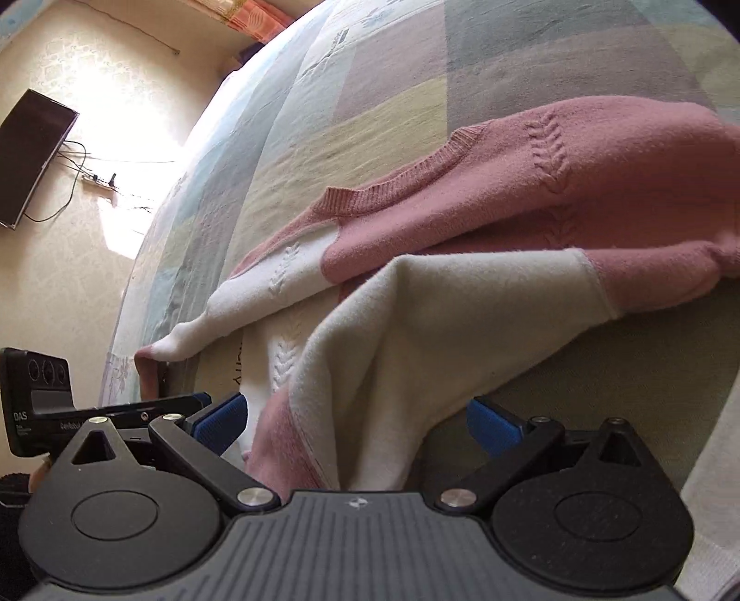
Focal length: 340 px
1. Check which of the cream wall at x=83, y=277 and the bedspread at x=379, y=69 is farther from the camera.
In terms of distance to the camera, between the cream wall at x=83, y=277 and the bedspread at x=379, y=69 the larger belongs to the cream wall.
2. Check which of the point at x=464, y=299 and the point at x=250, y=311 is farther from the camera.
In terms of distance to the camera, between the point at x=464, y=299 and the point at x=250, y=311 the larger belongs to the point at x=250, y=311.
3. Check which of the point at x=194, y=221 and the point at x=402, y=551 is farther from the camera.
In terms of distance to the camera, between the point at x=194, y=221 and the point at x=402, y=551 the larger belongs to the point at x=194, y=221.
